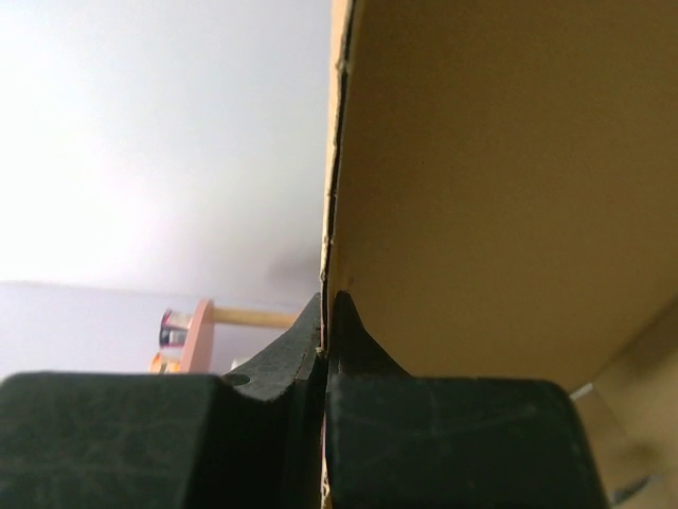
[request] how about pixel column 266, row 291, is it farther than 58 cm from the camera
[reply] yes
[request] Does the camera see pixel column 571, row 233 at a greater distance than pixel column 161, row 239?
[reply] no
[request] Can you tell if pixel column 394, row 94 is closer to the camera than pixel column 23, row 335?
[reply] yes
